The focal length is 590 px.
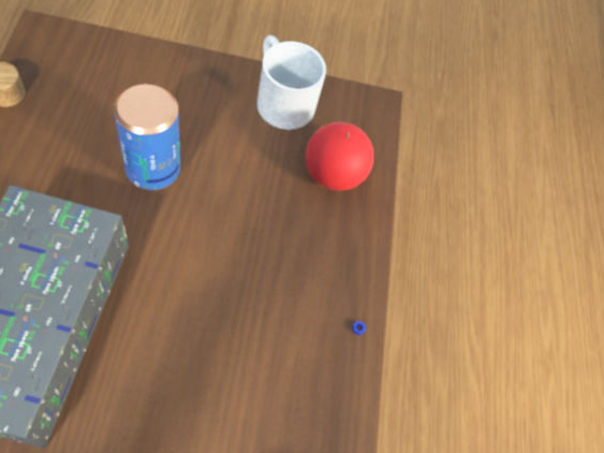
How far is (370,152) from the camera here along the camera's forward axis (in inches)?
28.05

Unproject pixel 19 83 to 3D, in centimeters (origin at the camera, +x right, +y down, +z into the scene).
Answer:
(-34.6, -17.6, 72.5)

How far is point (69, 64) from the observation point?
30.63 inches

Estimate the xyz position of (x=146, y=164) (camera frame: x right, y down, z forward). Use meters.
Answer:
(-0.173, -0.069, 0.660)

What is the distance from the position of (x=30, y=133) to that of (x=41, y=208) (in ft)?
0.56

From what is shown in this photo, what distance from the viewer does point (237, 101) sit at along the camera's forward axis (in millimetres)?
795

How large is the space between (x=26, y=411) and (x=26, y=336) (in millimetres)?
67

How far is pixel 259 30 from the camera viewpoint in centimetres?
181.3

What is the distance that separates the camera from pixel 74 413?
23.18 inches

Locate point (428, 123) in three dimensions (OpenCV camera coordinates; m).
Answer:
(0.374, -0.303, 1.752)

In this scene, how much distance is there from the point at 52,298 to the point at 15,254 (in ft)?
0.20

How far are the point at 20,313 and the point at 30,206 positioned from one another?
4.46 inches

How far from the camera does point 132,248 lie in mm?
677

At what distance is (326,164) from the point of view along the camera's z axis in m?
0.70

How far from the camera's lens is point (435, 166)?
168.5cm

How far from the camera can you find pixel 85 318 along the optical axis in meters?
0.58
